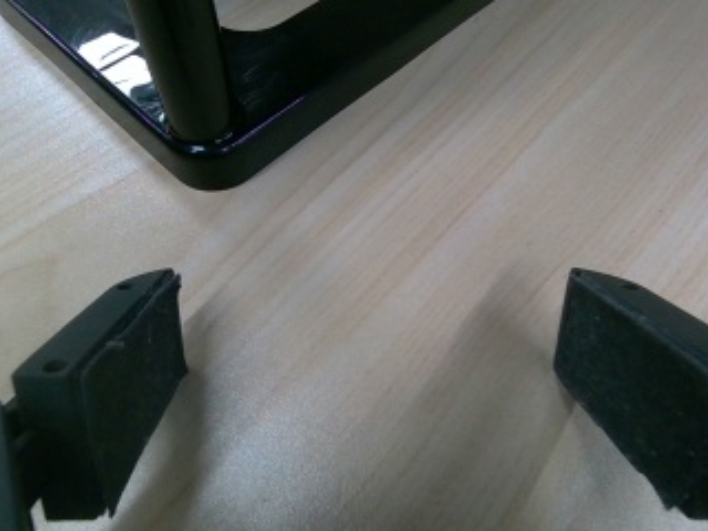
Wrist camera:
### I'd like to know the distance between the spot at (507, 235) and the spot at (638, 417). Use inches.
2 inches

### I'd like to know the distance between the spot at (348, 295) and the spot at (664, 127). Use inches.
4 inches

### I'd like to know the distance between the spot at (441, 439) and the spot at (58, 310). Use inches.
3 inches

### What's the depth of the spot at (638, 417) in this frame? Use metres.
0.07 metres

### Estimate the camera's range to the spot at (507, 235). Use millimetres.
122 millimetres

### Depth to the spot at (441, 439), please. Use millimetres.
97 millimetres

